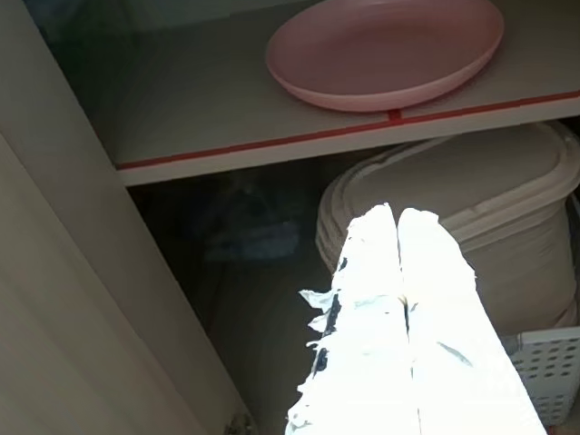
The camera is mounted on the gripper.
Depth to the surface at [75, 318], please. (in mm)

Somewhere near 387 millimetres.

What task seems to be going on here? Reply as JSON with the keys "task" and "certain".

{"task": "reaching into a cupboard, perhaps to pick up or put away an item", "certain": false}

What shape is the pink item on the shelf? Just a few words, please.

Round and shallow

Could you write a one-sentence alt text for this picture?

A gripper with bright white, ragged-edged fingers reaches toward a cupboard with a pink dish on its upper shelf and a beige container below.

